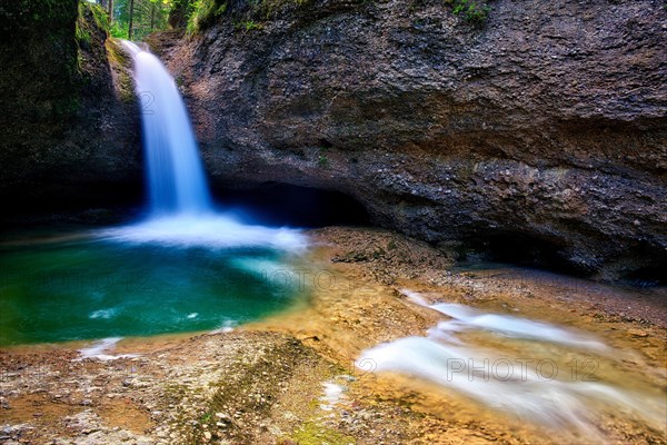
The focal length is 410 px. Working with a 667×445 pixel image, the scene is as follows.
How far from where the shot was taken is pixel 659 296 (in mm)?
6180

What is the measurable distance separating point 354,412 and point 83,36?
878 cm

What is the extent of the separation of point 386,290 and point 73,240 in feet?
23.2

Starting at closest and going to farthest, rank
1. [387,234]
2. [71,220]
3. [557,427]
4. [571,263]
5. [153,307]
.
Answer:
1. [557,427]
2. [153,307]
3. [571,263]
4. [387,234]
5. [71,220]

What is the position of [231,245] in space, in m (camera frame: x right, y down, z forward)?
(-2.25, 0.50, 9.09)

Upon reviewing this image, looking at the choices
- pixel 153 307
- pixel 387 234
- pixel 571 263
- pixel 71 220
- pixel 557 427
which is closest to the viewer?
pixel 557 427

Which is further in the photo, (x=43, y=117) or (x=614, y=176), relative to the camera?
(x=43, y=117)

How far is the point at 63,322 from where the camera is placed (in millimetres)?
5062

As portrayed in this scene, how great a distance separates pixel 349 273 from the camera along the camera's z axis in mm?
7012

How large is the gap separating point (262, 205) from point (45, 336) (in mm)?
8020

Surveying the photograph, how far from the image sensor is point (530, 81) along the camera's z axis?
21.9ft

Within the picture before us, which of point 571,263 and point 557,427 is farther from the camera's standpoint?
point 571,263

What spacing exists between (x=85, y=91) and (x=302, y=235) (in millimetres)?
5414

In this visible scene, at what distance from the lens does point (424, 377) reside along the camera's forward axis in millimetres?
3848

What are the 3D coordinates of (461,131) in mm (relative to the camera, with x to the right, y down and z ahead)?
(2342, -1653, 7508)

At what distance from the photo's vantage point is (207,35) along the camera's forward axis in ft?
32.5

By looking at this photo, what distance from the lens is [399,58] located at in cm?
760

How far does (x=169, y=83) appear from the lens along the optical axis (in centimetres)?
1013

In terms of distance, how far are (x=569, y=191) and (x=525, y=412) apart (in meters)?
4.62

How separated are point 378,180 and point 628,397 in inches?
230

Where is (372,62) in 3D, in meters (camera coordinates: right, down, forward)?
(0.75, -3.03, 7.81)

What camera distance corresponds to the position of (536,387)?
11.8ft

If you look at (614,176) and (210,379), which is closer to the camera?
(210,379)
